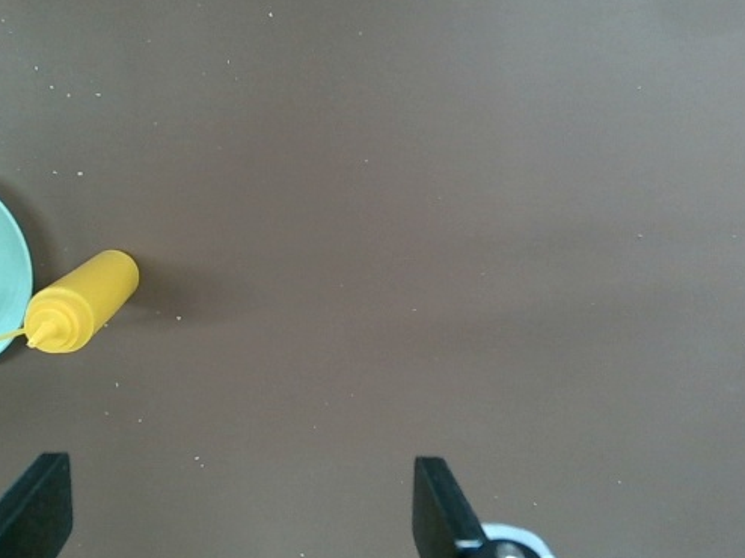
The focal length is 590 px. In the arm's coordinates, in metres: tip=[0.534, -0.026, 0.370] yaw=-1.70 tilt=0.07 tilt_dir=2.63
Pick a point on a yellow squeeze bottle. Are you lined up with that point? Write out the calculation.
Yellow squeeze bottle: at (67, 311)
Where the gripper would land: (282, 249)
Error right in the picture ≈ -0.141 m
Error up in the picture ≈ -0.016 m
Picture right, in the arm's axes = (cos(yaw), sin(yaw)) = (cos(-1.70), sin(-1.70)) = (-0.129, -0.992)
Picture up, in the arm's axes = (-sin(yaw), cos(yaw)) = (0.992, -0.129)
Move = error right * picture right + error up * picture up = -0.141 * (-0.129, -0.992) + (-0.016) * (0.992, -0.129) = (0.002, 0.142) m
Goal = tip + move = (0.534, -0.026) + (0.002, 0.142) = (0.536, 0.116) m
Length of the move = sqrt(0.002^2 + 0.142^2) = 0.142 m
Lined up (within 0.02 m)? 0.142 >= 0.02, so no
